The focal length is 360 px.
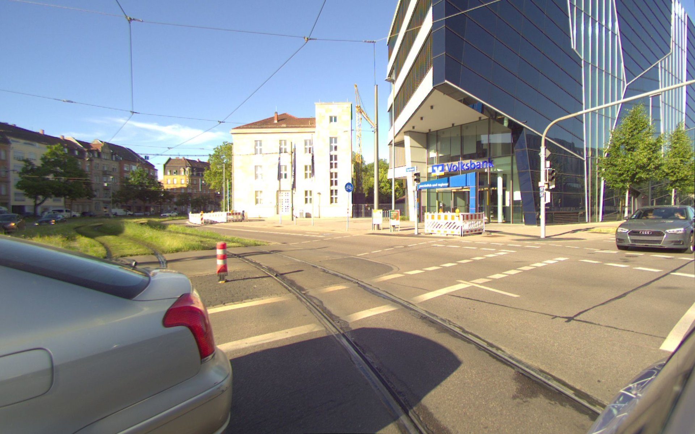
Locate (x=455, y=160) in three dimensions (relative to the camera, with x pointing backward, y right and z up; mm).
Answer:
(-31834, 10030, 4448)

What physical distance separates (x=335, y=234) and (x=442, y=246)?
7.85 m

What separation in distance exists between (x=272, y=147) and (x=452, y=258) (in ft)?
147

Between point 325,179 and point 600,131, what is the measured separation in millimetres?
31055

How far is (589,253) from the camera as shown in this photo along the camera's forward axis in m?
10.1

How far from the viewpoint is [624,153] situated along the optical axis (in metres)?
21.3

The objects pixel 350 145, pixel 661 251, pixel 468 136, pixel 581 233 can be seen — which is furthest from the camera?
pixel 350 145

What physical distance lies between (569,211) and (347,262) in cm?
2402

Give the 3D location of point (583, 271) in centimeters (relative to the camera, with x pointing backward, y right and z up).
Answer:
(-760, 509, -119)

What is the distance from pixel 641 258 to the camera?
8.98 metres

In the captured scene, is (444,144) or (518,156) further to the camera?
(444,144)

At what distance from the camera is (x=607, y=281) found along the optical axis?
21.6 ft

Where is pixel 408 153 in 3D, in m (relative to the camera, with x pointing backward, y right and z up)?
(-33.66, 6.10, 5.36)

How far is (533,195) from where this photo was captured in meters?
24.1

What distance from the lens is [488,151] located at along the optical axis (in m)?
29.6

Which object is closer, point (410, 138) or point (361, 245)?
point (361, 245)

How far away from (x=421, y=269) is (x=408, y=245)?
5.06 metres

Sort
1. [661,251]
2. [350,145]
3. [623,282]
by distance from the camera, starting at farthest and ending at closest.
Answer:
[350,145] > [661,251] > [623,282]

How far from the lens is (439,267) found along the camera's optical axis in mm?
8525

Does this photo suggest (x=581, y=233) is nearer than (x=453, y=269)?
No

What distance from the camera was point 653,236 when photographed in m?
10.5

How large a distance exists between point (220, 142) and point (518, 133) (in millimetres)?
65693

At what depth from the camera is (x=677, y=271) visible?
737 cm
